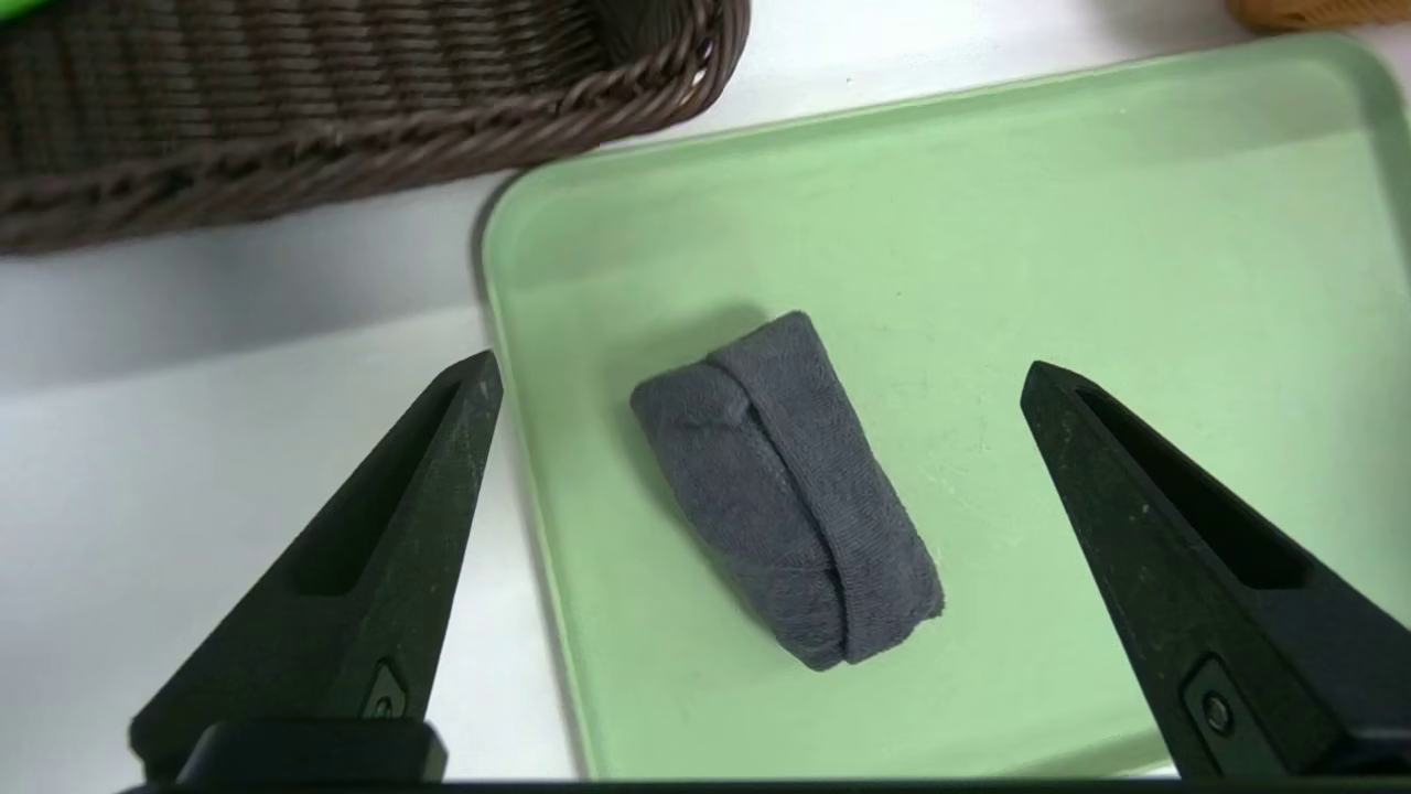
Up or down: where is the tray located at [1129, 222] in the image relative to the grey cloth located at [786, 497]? up
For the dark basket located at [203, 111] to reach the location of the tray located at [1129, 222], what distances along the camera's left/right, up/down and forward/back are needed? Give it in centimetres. 35.6 right, 2.9 down and 4.2 forward
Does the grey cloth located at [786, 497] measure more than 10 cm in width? No.
